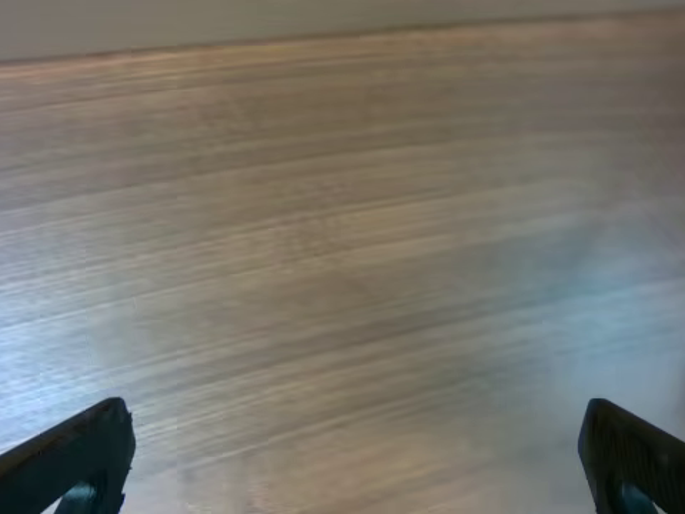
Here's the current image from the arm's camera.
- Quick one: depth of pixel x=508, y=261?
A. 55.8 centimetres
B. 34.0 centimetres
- B. 34.0 centimetres
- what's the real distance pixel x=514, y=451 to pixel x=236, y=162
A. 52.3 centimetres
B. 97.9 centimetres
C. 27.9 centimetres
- C. 27.9 centimetres
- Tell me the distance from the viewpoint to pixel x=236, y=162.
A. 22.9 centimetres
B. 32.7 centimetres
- B. 32.7 centimetres
